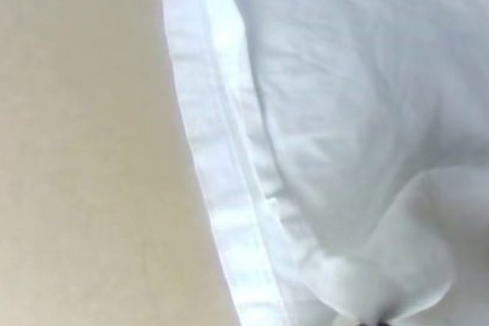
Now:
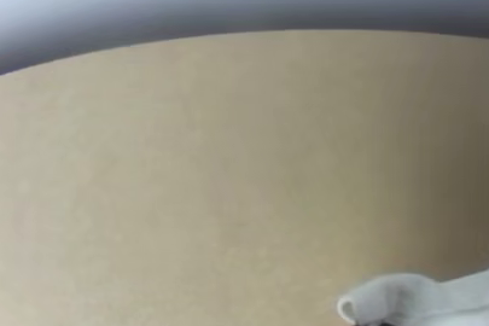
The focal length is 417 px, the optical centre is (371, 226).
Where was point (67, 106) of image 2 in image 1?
out of view
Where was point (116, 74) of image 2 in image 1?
out of view
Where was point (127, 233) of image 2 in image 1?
out of view
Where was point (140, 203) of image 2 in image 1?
out of view
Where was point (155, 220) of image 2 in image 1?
out of view
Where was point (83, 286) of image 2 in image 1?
out of view
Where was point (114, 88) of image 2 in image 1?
out of view
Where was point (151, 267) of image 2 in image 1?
out of view
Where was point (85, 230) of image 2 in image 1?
out of view
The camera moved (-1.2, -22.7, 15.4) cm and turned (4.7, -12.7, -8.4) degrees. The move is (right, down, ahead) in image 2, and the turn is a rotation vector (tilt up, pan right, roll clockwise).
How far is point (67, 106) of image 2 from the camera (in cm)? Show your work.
Match in image 1: out of view, so can't triangulate
Depth ~ 15.1 cm
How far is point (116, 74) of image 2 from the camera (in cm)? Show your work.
Match in image 1: out of view, so can't triangulate
Depth ~ 16.3 cm
